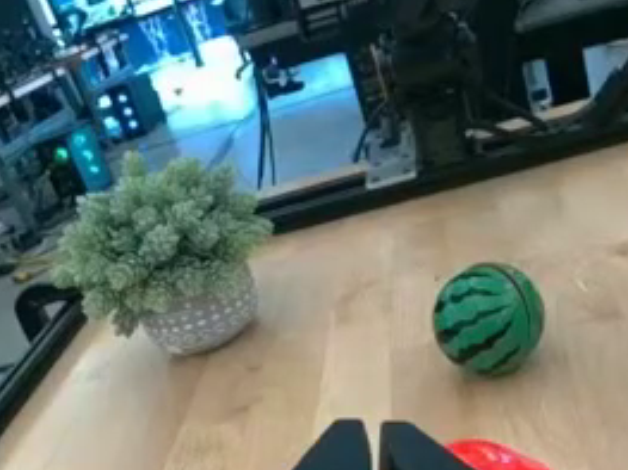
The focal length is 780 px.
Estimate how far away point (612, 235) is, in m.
0.554
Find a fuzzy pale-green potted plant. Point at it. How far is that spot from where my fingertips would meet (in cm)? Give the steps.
Where the fingertips would meet: at (378, 462), depth ≈ 11.0 cm
Fuzzy pale-green potted plant: at (165, 235), depth ≈ 51.6 cm
Ahead = object depth − fingertip depth = 51.6 − 11.0 = 40.6 cm
Right of the fingertips ≈ -10.4 cm
Down from the fingertips ≈ -8.1 cm
Straight-line distance = √(ahead² + right² + down²) = √(40.6² + (-10.4)² + (-8.1)²) = 42.7 cm
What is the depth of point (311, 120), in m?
3.683
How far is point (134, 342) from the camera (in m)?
0.653
